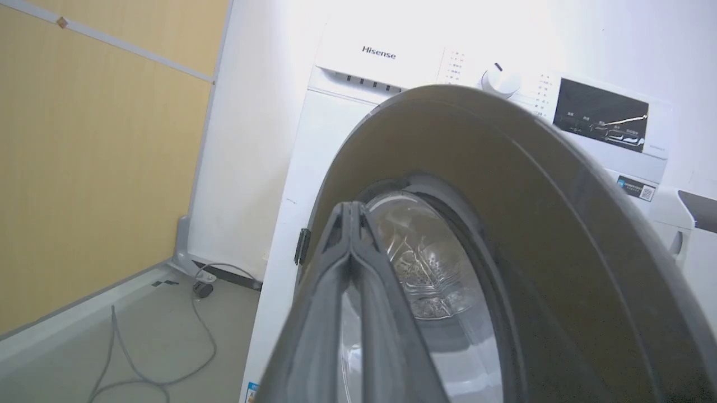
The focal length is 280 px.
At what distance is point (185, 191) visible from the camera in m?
1.02

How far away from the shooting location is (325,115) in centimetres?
45.6

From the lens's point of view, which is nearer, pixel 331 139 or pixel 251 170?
pixel 331 139

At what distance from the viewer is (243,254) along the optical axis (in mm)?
1093

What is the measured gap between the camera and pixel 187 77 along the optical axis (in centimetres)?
85.7

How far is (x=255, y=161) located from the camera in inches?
40.12

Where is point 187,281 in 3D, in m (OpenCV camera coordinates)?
(-0.661, 0.345, 1.065)

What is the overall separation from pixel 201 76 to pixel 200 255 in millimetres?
695

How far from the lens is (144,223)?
0.88m

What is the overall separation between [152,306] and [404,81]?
104.8 cm

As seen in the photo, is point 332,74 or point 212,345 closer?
point 332,74

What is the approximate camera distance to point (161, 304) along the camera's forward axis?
913 mm

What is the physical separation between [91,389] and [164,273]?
1.721 ft

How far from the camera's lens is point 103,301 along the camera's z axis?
0.81 metres

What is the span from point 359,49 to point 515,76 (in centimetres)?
24.6

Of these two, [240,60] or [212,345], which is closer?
[212,345]

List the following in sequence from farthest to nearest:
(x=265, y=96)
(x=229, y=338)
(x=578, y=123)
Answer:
1. (x=265, y=96)
2. (x=229, y=338)
3. (x=578, y=123)

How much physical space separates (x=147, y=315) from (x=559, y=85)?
1209mm

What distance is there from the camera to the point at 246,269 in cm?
110.0

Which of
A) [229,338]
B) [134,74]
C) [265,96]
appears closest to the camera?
[134,74]

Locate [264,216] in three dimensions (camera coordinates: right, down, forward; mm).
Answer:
(-349, 86, 1054)

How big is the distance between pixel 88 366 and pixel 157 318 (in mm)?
221

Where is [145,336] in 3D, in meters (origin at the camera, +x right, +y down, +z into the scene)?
(-0.611, 0.412, 0.768)
